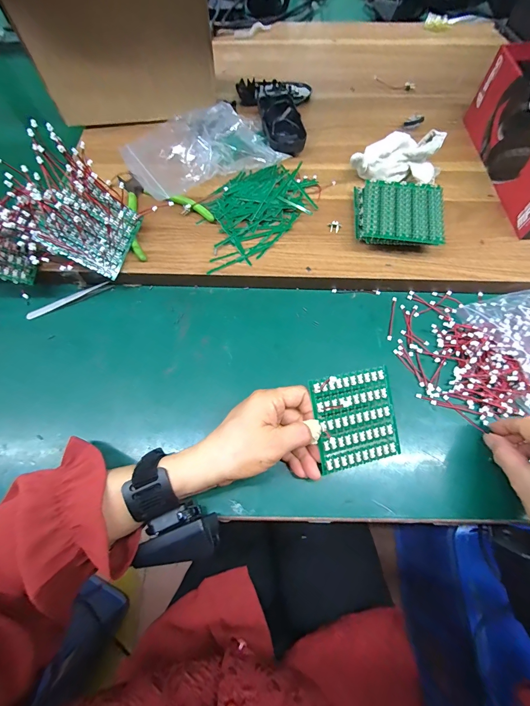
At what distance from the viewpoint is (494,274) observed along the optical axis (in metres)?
0.36

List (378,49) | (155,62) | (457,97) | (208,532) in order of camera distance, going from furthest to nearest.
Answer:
1. (378,49)
2. (457,97)
3. (155,62)
4. (208,532)

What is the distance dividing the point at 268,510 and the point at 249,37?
775 mm

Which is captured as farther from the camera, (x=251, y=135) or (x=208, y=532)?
(x=251, y=135)

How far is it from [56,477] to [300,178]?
0.44 m

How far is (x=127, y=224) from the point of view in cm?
36.4

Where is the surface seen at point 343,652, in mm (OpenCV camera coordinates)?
(82, 313, 321)

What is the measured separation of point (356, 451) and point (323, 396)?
0.06 meters

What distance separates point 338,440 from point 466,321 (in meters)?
0.21

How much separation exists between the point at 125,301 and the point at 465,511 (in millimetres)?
429

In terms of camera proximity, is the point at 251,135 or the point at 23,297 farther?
the point at 251,135

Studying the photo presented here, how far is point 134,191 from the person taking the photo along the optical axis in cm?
40.7

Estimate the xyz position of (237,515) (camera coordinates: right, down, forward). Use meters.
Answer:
(-0.026, 0.154, 0.290)

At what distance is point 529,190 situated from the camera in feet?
1.17

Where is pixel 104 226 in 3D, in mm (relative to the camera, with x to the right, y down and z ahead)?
(-182, -144, 348)

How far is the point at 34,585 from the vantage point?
21.8cm

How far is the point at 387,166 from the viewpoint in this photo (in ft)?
1.27

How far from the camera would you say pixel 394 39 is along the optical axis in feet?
1.84

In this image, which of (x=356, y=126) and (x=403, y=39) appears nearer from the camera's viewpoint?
(x=356, y=126)

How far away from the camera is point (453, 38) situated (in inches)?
22.18

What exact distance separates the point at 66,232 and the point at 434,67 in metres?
0.64

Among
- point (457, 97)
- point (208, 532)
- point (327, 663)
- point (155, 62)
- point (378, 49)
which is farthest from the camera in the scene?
point (378, 49)

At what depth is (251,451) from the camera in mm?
239
